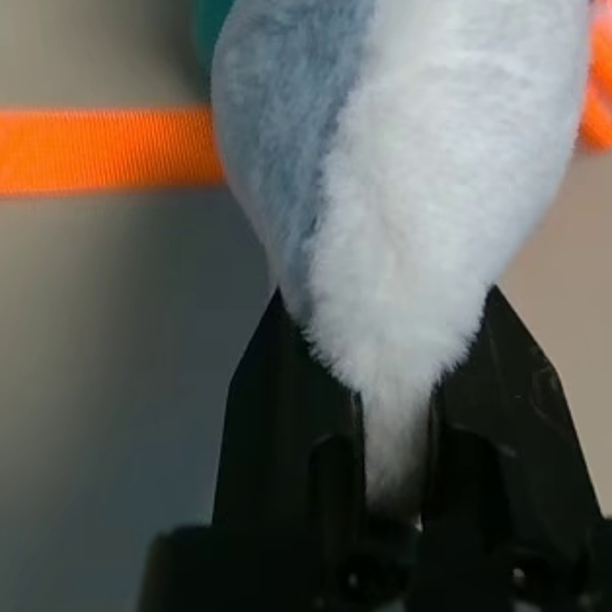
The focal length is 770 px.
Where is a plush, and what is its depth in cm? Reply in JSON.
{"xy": [402, 55], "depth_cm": 8.7}
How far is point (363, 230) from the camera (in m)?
0.087
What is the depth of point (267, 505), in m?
0.073
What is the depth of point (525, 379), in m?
0.086
